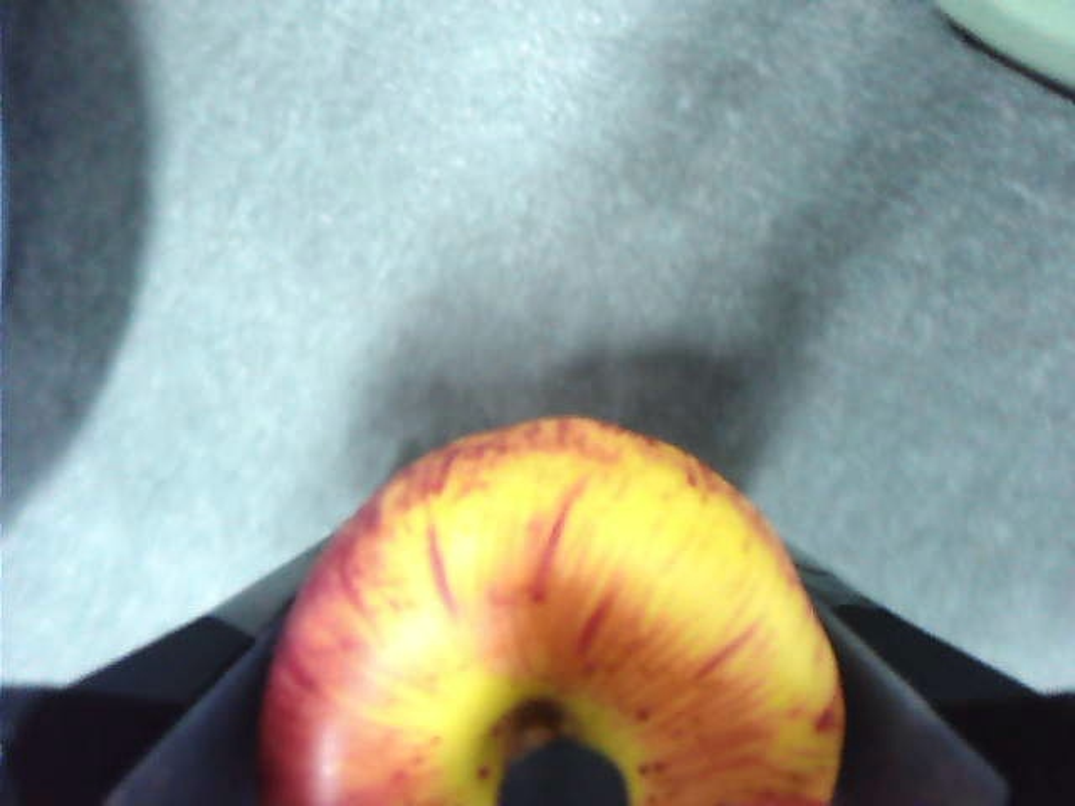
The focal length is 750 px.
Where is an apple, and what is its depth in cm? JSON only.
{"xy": [555, 605], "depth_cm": 7.5}
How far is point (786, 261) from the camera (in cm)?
13.5
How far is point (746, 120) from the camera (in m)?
0.132
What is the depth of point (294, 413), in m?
0.137
